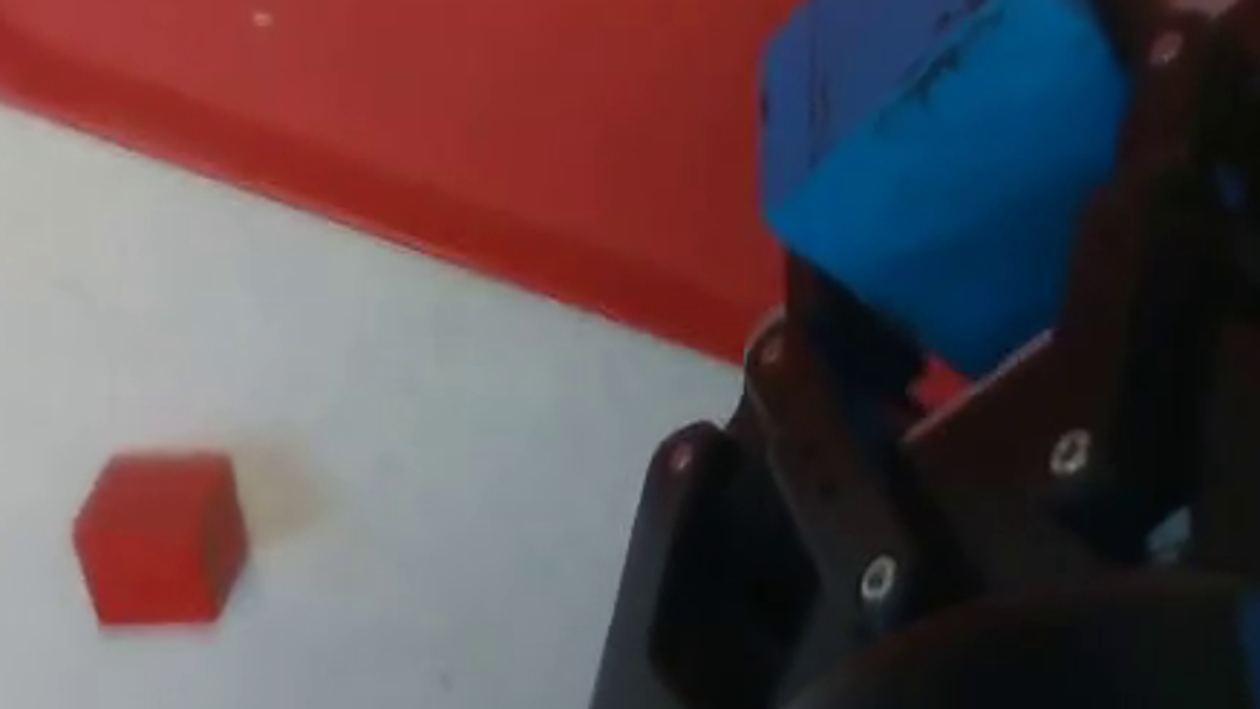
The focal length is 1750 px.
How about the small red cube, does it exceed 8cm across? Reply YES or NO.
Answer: NO
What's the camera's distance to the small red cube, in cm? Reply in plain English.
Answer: It's about 40.5cm away.
